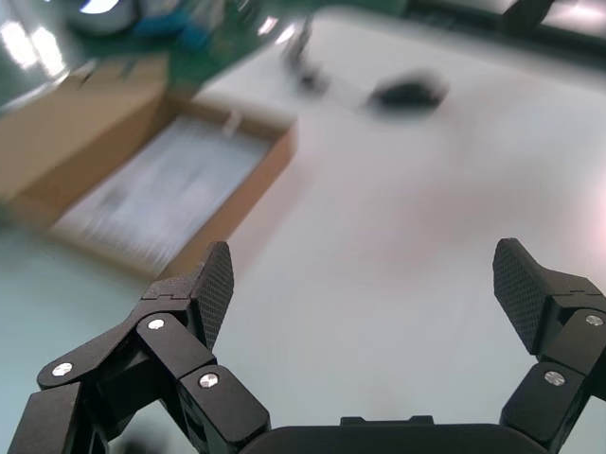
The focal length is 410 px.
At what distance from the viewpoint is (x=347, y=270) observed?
389mm

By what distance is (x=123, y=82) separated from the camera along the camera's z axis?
1.774 ft

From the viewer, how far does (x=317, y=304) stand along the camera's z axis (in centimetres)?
36.5

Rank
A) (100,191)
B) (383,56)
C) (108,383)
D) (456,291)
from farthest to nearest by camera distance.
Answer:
(383,56) → (100,191) → (456,291) → (108,383)

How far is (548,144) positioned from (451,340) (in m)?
0.333

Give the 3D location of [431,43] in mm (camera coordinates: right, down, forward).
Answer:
(224, -322, 704)

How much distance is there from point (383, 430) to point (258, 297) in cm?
30.7

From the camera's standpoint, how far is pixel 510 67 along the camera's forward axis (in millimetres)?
645

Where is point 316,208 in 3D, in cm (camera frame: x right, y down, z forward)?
(1.6, -2.0, 44.4)

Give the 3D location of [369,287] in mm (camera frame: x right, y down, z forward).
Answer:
(62, 55, 375)

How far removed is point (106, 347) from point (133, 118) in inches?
18.35

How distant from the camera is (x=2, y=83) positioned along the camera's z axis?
1974 mm

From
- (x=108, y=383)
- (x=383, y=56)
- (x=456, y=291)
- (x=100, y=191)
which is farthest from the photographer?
(x=383, y=56)

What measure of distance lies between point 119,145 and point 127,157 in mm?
16

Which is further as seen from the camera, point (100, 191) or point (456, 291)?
point (100, 191)

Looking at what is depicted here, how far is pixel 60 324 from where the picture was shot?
361 mm

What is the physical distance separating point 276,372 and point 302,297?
71mm

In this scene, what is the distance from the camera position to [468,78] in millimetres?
625

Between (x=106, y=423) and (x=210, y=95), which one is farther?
(x=210, y=95)

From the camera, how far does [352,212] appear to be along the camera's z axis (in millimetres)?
439

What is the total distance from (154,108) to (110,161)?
0.302ft

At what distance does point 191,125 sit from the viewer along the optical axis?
0.546m

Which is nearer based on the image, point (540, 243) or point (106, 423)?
point (106, 423)
